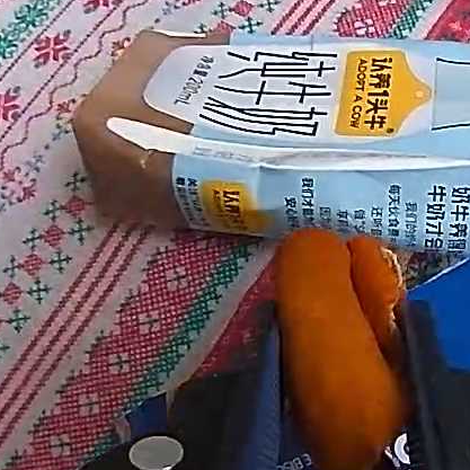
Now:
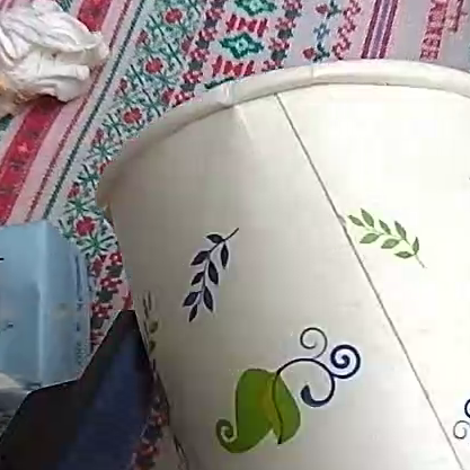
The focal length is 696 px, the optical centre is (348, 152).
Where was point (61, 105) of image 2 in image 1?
out of view
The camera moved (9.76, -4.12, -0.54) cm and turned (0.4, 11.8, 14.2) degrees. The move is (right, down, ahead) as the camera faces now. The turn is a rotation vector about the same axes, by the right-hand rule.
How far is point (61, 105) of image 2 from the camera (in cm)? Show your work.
In image 1: out of view, so can't triangulate
Depth ≈ 24.7 cm
